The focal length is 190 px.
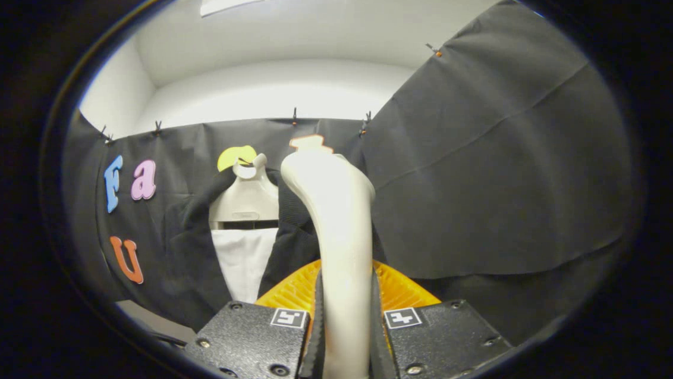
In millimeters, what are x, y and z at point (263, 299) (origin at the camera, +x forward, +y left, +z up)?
(80, 40, -67)

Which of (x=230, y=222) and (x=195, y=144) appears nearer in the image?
(x=230, y=222)

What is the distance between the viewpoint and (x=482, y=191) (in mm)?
332

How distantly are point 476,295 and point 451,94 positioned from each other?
61.3 centimetres

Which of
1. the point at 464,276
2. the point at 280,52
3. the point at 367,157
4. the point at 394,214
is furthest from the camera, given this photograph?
the point at 280,52

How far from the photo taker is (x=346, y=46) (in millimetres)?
1537

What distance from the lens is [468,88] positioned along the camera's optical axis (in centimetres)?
32.3

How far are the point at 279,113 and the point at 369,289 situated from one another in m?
1.06

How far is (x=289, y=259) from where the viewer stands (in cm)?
24.8

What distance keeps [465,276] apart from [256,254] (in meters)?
0.47

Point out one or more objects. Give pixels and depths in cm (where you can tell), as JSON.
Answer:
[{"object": "cream-white garment steamer", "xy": [334, 216]}, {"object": "pale hanger", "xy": [245, 198]}, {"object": "white panel", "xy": [244, 260], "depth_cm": 26.2}, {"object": "dark jacket", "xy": [189, 246]}]

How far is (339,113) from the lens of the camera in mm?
1057

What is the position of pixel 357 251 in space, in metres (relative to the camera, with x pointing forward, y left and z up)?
(0.110, -0.012, -0.043)

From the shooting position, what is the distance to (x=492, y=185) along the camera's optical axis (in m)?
0.30

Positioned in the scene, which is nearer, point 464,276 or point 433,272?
point 464,276

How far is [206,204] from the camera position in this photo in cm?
27.0

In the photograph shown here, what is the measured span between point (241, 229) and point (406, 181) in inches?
21.07

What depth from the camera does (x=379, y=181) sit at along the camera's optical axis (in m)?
0.83
